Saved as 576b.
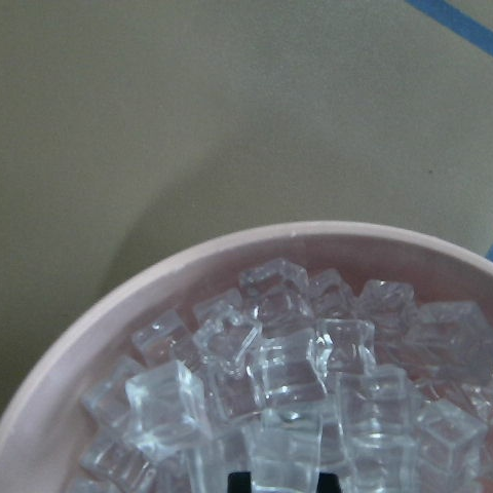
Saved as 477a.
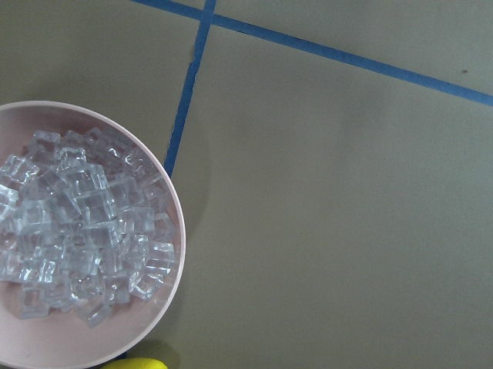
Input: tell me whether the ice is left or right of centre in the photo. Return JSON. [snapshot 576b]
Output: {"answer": "left"}
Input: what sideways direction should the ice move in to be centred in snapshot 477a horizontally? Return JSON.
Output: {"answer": "right"}
